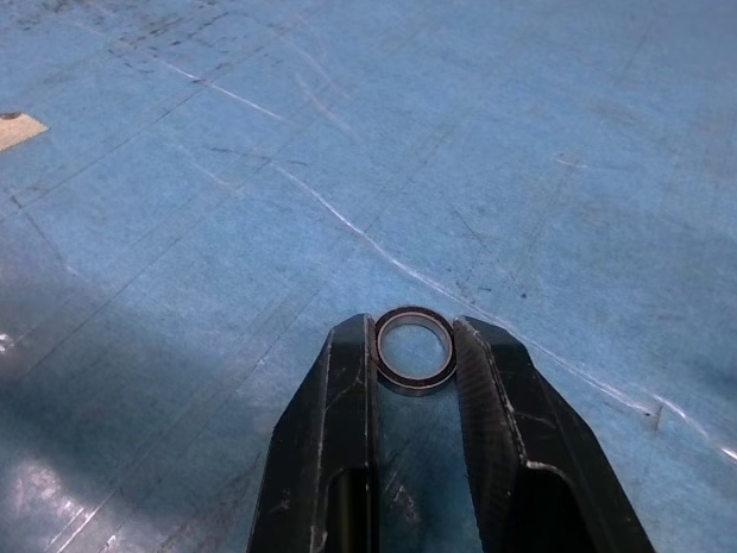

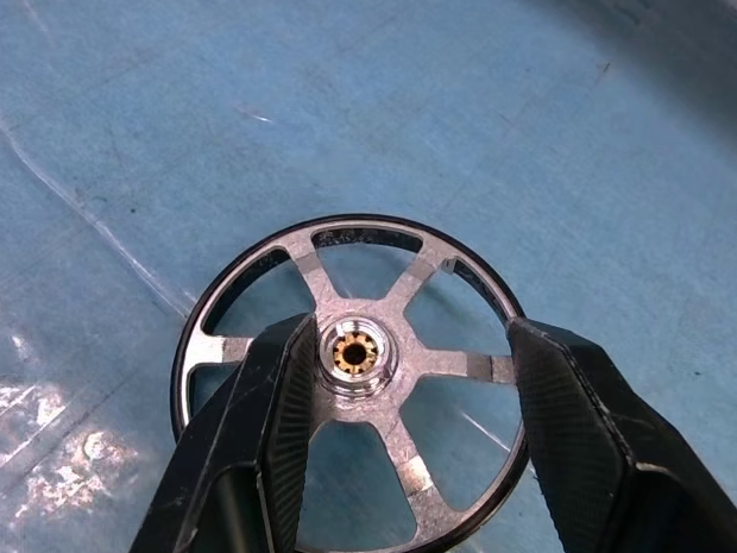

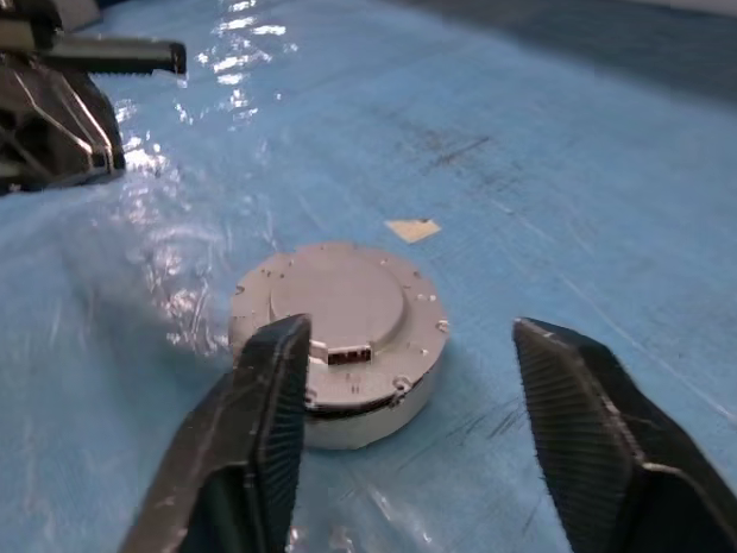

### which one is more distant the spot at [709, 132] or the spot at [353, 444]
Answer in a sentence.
The farther one is the spot at [709, 132].

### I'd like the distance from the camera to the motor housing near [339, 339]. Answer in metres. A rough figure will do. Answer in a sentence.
It's 0.18 m away.

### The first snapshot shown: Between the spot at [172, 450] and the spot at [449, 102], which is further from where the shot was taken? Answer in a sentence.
The spot at [449, 102] lies farther out.

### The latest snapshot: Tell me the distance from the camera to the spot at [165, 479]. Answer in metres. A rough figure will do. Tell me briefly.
0.06 m or so.

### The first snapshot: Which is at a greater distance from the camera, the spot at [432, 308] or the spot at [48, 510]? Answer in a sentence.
The spot at [432, 308] is further.

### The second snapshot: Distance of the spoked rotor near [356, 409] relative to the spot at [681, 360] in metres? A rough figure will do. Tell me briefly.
~0.14 m

